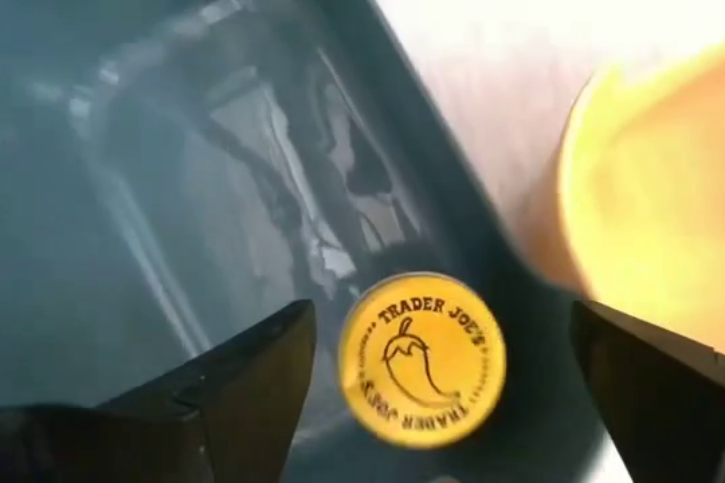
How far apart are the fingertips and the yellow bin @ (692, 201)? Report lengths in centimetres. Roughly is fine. 19 cm
